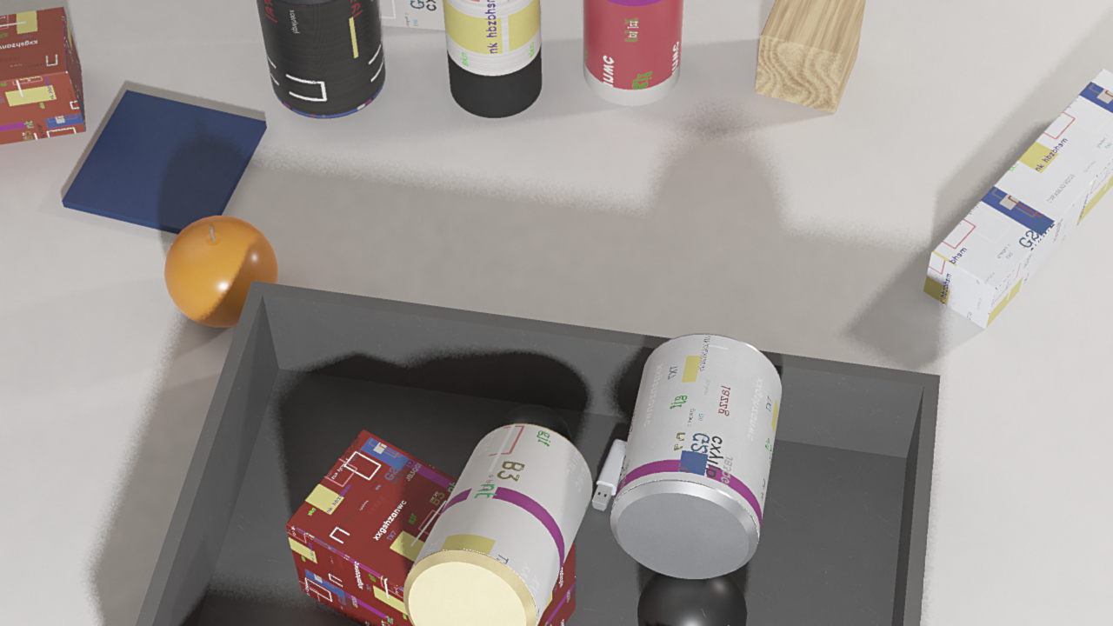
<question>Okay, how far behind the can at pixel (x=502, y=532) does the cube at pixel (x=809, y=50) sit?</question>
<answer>The cube at pixel (x=809, y=50) is farther by 0.29 m.</answer>
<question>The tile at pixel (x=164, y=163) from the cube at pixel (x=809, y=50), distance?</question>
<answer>Close to 0.41 m.</answer>
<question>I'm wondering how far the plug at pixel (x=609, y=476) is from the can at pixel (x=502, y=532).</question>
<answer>About 0.16 m apart.</answer>
